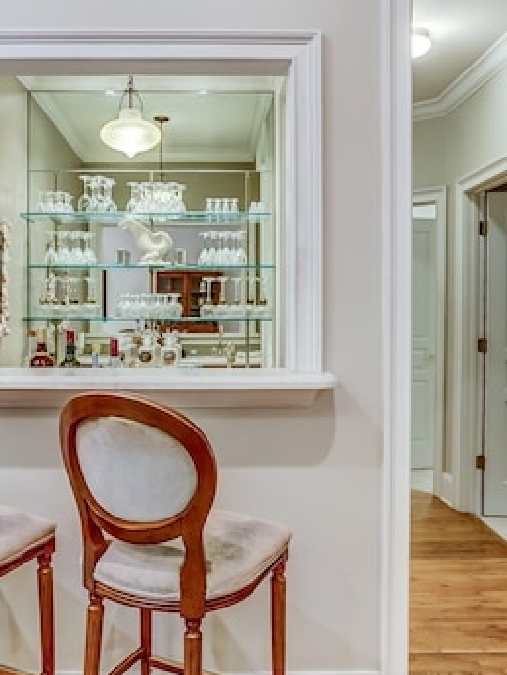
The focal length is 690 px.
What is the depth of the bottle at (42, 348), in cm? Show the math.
Edge pixels: (41, 328), (41, 368)
Actual size ~ 14.5 cm
Size in pixels = 368 - 328 = 40 px
Distance = focal length * actual size / size in pixels = 690 * 14.5 / 40 = 250.1 cm
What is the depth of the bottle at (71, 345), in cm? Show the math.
Edge pixels: (70, 328), (70, 367)
Actual size ~ 15.1 cm
Size in pixels = 367 - 328 = 39 px
Distance = focal length * actual size / size in pixels = 690 * 15.1 / 39 = 267.2 cm
